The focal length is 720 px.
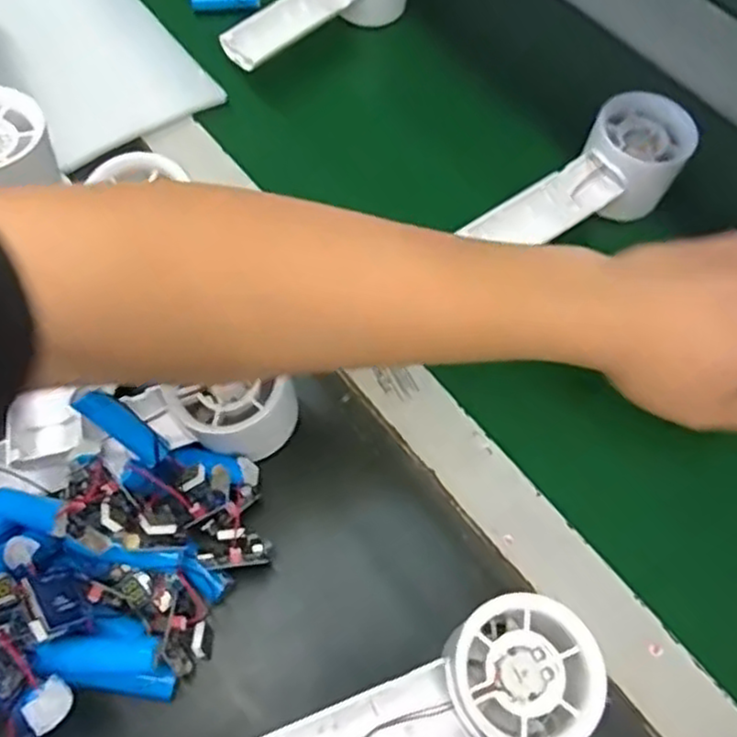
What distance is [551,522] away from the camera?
0.37m

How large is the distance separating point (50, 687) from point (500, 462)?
8.96 inches

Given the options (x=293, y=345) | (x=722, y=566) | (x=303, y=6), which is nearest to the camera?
(x=293, y=345)

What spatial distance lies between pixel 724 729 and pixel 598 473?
0.16 m

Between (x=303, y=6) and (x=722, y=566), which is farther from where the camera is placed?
(x=303, y=6)

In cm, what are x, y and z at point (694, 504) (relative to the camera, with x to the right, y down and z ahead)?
(19.1, 8.0, 43.8)

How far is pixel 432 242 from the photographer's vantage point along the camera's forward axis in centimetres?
27.1

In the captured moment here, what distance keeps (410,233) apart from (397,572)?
0.18 meters

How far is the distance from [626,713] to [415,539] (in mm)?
118

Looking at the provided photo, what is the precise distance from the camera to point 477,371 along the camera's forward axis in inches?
17.92

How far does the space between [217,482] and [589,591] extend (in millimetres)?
183

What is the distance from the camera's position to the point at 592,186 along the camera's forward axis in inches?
16.96

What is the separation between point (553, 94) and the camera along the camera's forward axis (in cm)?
65.2

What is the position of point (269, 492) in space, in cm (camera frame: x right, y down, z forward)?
(-5.1, 6.2, 36.7)

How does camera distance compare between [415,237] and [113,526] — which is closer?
[415,237]

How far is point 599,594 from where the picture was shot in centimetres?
35.3

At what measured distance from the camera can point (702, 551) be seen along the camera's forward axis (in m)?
0.43

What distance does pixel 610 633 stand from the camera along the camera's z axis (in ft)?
1.13

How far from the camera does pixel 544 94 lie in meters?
0.65

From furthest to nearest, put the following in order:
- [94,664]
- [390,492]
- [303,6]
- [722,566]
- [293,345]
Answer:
1. [303,6]
2. [722,566]
3. [390,492]
4. [94,664]
5. [293,345]

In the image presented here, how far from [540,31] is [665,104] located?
0.25 metres

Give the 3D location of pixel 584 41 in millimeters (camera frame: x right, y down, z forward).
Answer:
(188, -286, 631)

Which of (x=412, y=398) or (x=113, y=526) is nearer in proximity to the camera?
(x=113, y=526)
